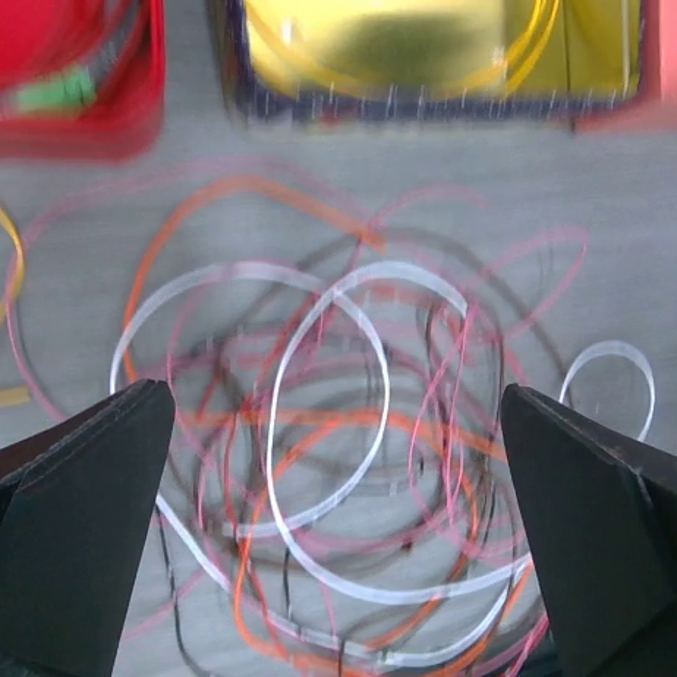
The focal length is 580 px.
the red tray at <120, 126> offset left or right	Left 6.8 centimetres.
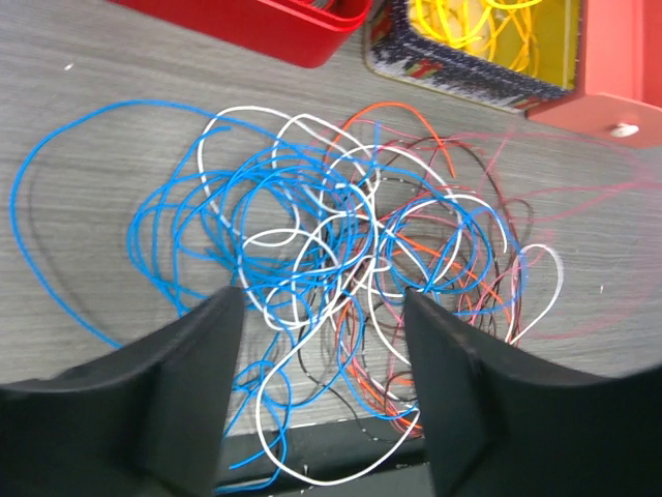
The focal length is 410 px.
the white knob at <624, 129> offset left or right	Right 27.7 centimetres.
